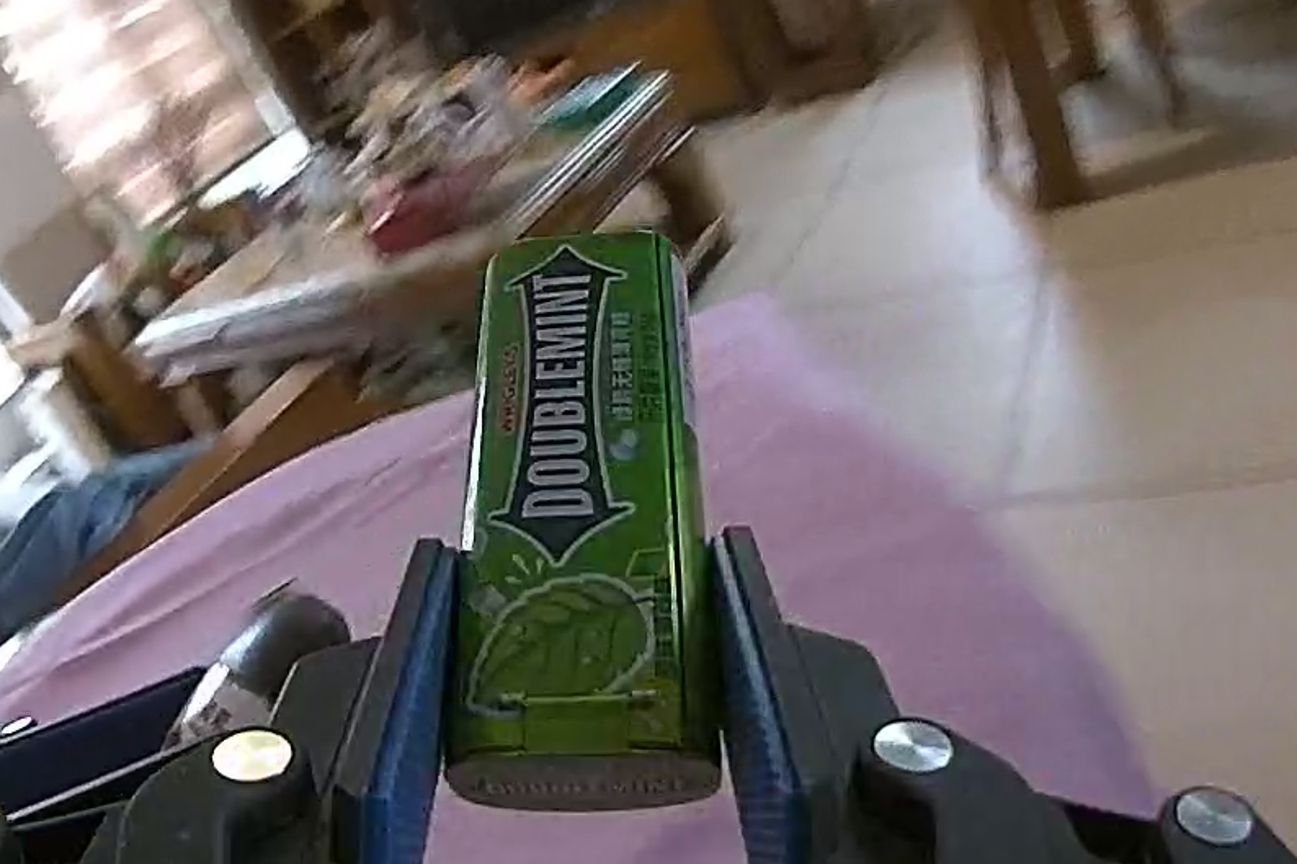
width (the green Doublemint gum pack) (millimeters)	29
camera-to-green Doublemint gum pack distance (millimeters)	119
